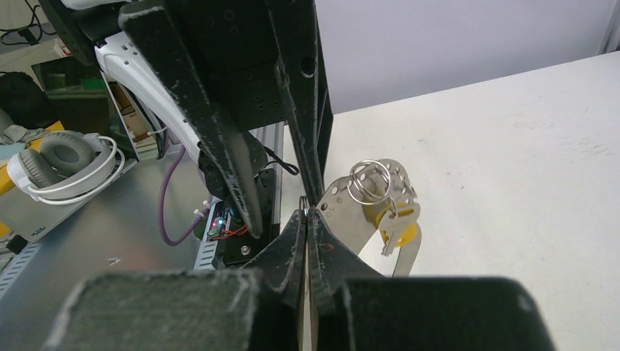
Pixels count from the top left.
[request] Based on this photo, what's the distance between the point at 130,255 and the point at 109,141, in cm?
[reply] about 33.3 centimeters
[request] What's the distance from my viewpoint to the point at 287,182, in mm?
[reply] about 550 millimeters
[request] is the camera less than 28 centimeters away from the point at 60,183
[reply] no
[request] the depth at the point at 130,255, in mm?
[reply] about 502 millimeters
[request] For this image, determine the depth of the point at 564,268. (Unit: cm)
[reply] about 33.2 centimeters
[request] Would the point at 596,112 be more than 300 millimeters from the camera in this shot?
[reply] yes
